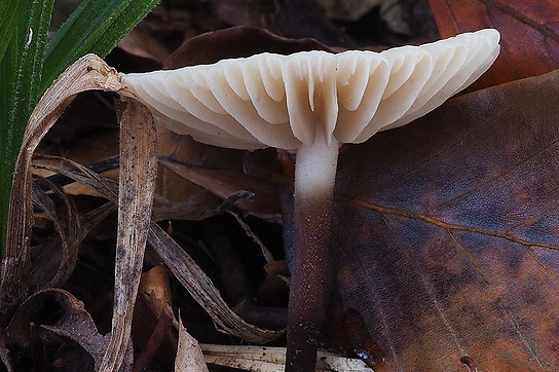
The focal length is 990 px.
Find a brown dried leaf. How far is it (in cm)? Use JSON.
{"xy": [23, 178], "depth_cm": 11.9}
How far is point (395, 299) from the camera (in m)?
0.128
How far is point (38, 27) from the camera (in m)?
0.120
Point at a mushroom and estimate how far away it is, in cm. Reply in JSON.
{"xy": [314, 134], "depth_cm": 12.6}
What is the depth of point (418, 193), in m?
0.132
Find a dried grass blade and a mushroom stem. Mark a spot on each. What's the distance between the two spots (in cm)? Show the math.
Dried grass blade: at (205, 289), depth ≈ 12.9 cm
Mushroom stem: at (308, 269), depth ≈ 12.8 cm
Offset in the image plane ≈ 1.4 cm
Depth offset = 12.9 − 12.8 = 0.1 cm
Straight-line distance = √(offset in the image plane² + depth offset²) = √(1.4² + 0.1²) = 1.4 cm
